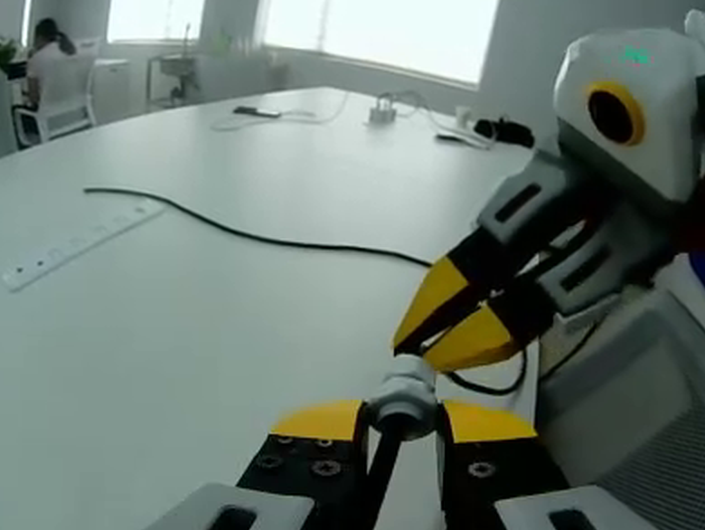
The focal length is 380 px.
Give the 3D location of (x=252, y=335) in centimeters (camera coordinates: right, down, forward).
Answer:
(-10.4, 7.3, 38.1)

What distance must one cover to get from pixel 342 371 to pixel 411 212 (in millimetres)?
410

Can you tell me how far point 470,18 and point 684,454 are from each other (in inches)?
95.99

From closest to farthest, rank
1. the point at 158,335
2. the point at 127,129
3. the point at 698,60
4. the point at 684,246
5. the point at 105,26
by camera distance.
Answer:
the point at 698,60, the point at 684,246, the point at 158,335, the point at 127,129, the point at 105,26

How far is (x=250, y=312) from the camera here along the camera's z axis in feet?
1.345

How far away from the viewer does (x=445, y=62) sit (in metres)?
2.118

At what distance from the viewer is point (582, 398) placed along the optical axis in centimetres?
31.0

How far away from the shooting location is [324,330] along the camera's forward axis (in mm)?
404

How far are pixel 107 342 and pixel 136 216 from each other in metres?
0.278

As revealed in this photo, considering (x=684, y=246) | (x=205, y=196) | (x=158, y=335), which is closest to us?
(x=684, y=246)

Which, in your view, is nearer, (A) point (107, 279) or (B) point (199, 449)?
(B) point (199, 449)

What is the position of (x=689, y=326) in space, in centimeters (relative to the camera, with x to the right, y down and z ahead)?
(26.6, 5.8, 21.7)

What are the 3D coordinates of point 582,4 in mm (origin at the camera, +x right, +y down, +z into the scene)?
(1273, -1473, 1506)

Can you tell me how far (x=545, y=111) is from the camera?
191.2 centimetres

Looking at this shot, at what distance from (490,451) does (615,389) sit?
29.4cm

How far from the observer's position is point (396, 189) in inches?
31.29

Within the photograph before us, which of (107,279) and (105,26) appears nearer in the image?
(107,279)

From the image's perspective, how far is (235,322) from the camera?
39.2cm

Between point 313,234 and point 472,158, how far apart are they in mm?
785

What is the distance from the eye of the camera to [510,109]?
201.1 cm

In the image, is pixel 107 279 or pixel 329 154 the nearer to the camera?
pixel 107 279

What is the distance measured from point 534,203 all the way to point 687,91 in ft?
0.305

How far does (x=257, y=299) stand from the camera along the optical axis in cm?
43.0
